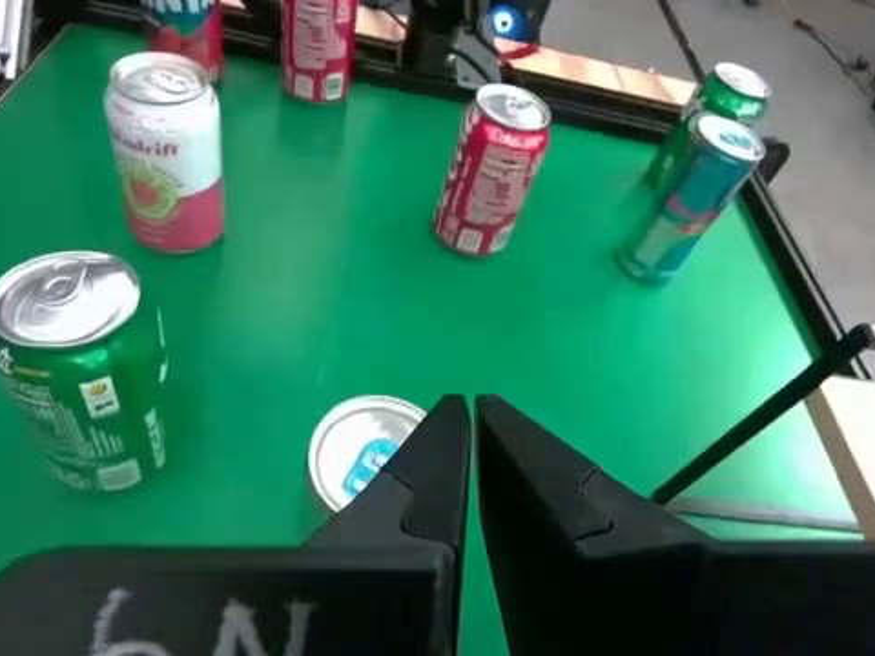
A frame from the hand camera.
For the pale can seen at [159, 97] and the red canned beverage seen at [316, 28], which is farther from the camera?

I think the red canned beverage.

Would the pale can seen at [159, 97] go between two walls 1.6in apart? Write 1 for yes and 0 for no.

0

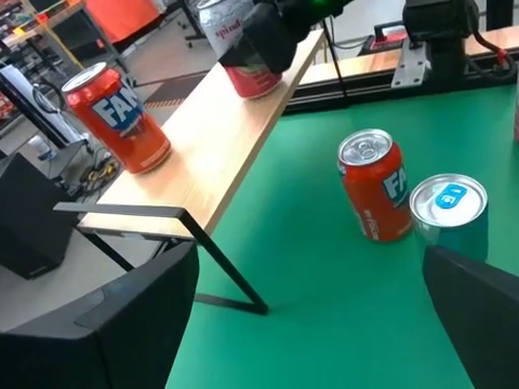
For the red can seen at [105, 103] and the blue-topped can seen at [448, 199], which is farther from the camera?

I think the red can.

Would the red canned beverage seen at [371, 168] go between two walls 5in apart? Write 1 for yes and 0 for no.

1

